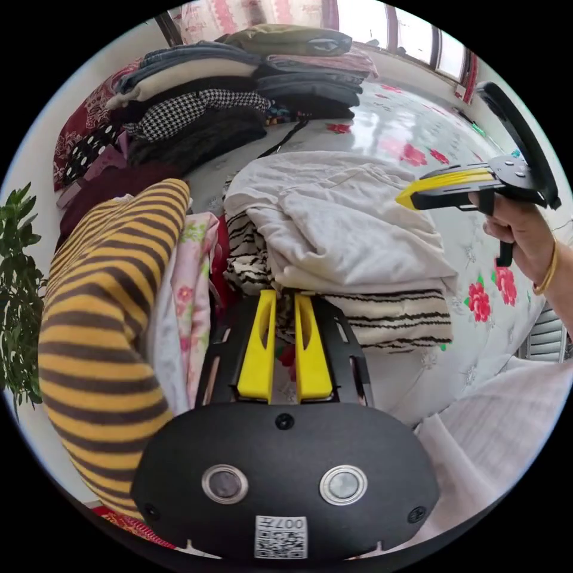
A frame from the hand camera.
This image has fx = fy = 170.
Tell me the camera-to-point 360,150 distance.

about 360mm

